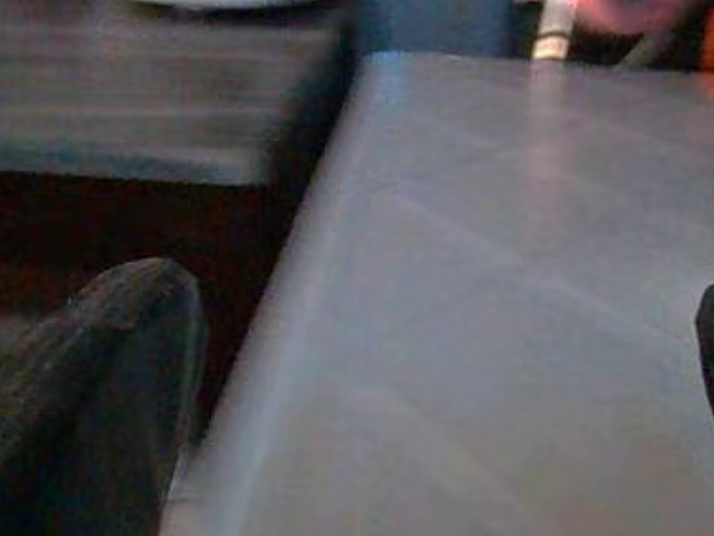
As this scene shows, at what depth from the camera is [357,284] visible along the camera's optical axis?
1.001 feet

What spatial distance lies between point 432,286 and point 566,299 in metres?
0.052

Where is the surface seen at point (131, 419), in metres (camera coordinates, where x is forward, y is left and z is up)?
(0.076, 0.022, -0.015)

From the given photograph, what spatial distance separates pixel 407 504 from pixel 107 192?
30.9 centimetres

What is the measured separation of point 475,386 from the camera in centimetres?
24.0

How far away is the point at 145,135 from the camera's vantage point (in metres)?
0.484

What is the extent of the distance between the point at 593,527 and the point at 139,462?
5.52 inches

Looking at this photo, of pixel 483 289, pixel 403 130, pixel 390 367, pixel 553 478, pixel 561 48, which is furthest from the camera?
pixel 561 48

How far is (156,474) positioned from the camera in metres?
0.083

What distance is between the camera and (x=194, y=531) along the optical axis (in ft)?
0.615

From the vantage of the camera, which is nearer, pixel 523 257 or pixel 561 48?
pixel 523 257

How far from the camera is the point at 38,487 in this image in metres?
0.061

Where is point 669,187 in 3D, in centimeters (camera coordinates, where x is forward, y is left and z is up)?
(40.5, -16.8, 4.4)

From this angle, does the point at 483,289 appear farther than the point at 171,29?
No

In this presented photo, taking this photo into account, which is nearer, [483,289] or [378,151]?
[483,289]

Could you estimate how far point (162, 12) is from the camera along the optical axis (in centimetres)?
87.4

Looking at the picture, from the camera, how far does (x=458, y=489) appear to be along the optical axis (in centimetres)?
19.8

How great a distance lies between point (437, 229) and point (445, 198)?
40mm

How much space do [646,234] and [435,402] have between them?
0.167m

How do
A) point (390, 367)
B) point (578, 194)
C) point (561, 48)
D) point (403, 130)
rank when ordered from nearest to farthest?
1. point (390, 367)
2. point (578, 194)
3. point (403, 130)
4. point (561, 48)

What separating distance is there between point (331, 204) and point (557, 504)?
22.4cm

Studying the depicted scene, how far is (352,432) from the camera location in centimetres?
22.1

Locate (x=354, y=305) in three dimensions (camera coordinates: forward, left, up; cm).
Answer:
(29.1, 0.1, -1.4)
